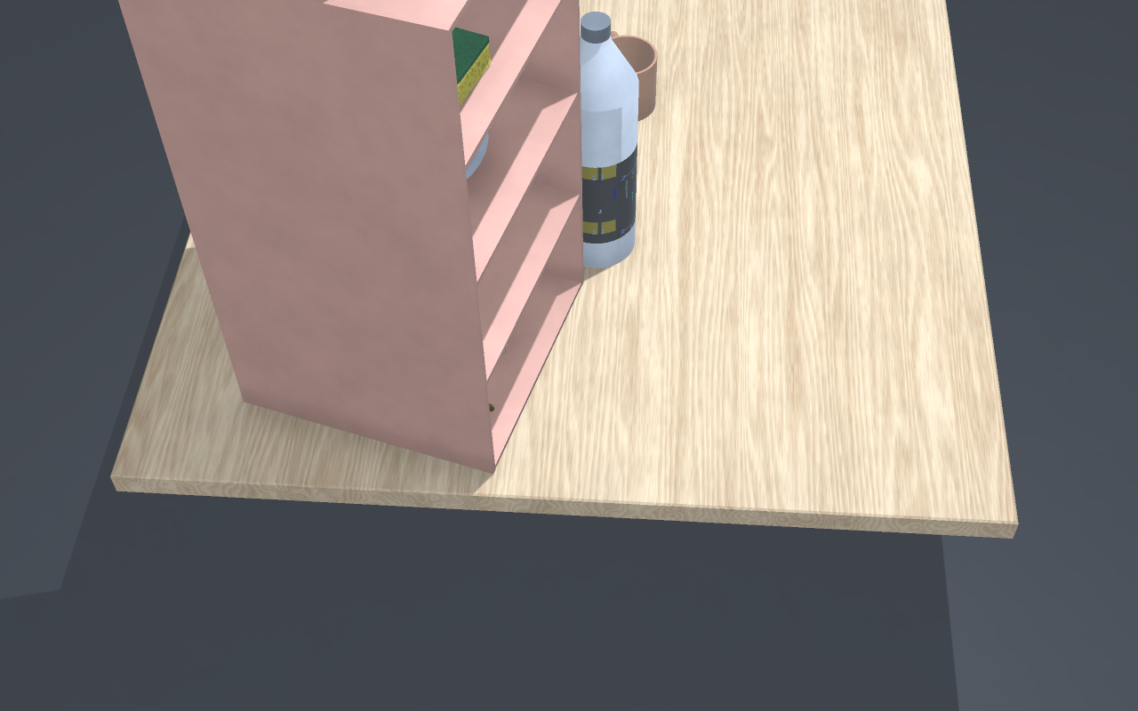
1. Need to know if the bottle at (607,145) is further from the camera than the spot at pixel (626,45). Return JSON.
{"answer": false}
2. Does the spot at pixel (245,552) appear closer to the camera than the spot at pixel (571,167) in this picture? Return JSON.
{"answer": false}
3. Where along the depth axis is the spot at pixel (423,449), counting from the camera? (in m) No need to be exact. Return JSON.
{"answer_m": 1.5}
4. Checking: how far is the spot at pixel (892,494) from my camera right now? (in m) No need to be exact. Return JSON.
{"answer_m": 1.5}
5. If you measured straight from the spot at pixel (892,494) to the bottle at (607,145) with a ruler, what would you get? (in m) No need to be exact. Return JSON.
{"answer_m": 0.5}
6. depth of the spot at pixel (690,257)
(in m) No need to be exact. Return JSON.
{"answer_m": 1.7}
